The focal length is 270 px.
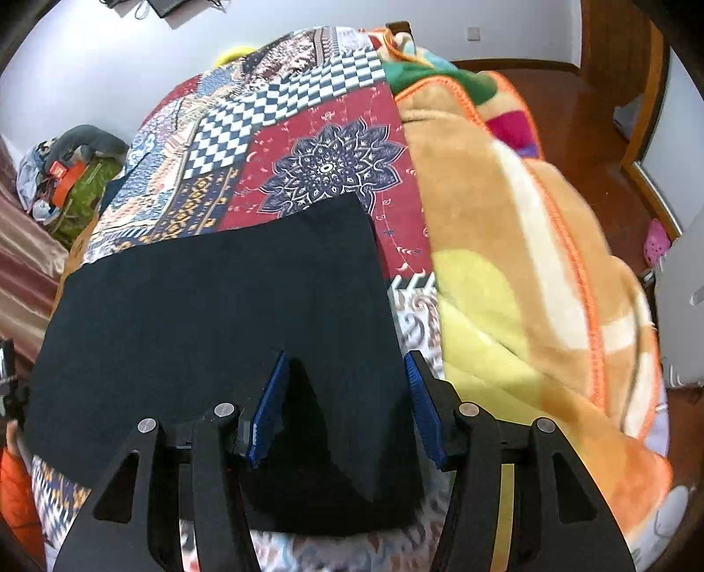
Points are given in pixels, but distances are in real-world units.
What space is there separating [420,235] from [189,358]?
0.521ft

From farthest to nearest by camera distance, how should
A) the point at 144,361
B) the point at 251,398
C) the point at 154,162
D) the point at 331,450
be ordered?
1. the point at 154,162
2. the point at 144,361
3. the point at 331,450
4. the point at 251,398

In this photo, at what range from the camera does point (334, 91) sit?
236 mm

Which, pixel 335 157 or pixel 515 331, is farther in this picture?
pixel 335 157

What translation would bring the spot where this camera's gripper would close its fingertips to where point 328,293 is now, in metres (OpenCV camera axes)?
(-0.009, -0.036, 0.019)

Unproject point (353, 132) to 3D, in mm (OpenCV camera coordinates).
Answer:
(8, -140, 210)

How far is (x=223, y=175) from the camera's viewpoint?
251 mm

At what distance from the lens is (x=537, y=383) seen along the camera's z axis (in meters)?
0.11

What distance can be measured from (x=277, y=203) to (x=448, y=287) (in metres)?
0.14

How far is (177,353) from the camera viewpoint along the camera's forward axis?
140 mm

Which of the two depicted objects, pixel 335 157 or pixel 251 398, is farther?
pixel 335 157

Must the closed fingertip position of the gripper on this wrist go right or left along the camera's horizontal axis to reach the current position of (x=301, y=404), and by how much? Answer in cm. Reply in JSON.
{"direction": "left", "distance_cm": 2.1}

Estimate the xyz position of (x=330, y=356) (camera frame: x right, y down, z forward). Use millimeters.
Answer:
(-6, 32, 131)

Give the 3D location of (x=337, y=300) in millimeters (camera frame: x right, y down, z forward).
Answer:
(-3, 5, 145)

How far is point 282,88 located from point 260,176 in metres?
0.17

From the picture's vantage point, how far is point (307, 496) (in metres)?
0.10

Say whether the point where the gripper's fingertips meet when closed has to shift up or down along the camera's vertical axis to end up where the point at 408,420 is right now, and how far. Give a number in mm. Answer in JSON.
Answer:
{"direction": "down", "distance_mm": 21}

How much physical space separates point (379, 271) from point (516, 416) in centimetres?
10.7

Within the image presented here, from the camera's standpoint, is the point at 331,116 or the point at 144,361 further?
the point at 331,116

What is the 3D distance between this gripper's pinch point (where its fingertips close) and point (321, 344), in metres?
0.02

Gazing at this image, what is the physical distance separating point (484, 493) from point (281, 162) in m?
0.27

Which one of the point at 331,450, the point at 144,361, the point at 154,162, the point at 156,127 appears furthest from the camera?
the point at 156,127

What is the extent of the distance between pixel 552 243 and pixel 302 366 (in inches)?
6.22

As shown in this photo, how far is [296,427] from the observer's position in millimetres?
115

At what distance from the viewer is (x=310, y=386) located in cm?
12.5

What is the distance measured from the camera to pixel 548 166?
152 mm

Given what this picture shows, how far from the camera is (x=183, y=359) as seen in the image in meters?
0.14
